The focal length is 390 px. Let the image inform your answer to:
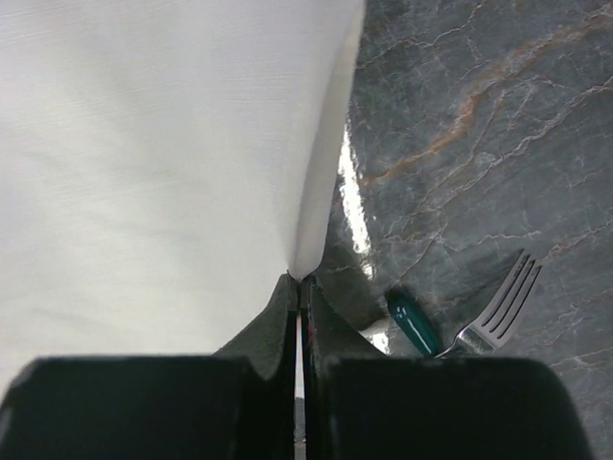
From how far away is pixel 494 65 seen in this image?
17.9 cm

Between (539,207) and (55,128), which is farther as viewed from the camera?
(539,207)

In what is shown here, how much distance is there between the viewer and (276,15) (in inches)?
6.55

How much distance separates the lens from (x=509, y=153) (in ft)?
0.649

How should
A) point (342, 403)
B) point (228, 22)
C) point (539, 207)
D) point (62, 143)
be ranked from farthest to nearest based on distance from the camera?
point (539, 207) > point (62, 143) > point (228, 22) > point (342, 403)

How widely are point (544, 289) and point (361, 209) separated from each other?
0.125m

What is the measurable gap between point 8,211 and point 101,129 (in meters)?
0.072

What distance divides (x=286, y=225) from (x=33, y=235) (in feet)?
0.448

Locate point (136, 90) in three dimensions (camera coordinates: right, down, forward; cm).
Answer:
(-7.8, -6.4, 17.8)

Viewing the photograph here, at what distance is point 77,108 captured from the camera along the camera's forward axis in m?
0.181

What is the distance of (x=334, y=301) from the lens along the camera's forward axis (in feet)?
0.765

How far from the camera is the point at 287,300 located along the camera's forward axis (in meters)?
0.113

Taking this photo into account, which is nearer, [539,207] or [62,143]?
[62,143]

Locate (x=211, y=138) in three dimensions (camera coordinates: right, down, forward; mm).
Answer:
(-45, -44, 188)

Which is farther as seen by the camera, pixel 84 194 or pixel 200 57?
pixel 84 194

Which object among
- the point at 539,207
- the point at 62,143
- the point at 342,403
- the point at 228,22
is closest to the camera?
the point at 342,403

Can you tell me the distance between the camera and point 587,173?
0.203m

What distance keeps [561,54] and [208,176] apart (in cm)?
17.5

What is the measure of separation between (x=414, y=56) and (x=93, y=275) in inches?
7.99

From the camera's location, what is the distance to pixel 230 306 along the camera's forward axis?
23.0 centimetres

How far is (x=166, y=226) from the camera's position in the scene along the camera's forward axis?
8.16 inches

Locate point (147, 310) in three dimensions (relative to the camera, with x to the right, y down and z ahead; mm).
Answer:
(-94, 47, 230)

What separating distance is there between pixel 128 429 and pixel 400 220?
19.4 centimetres
